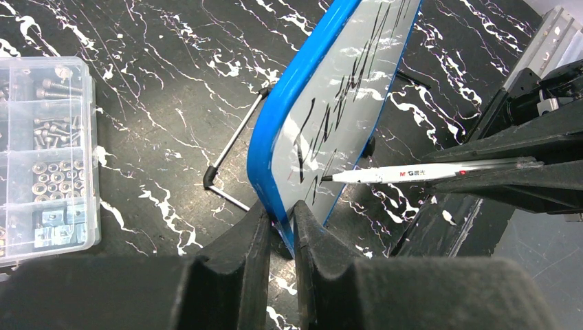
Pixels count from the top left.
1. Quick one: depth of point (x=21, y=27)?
Roughly 13.6 in
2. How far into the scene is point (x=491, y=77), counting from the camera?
Roughly 19.7 in
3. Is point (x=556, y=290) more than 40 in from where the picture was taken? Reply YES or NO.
NO
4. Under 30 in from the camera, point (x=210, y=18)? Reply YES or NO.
YES
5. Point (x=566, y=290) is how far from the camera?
Roughly 17.4 in
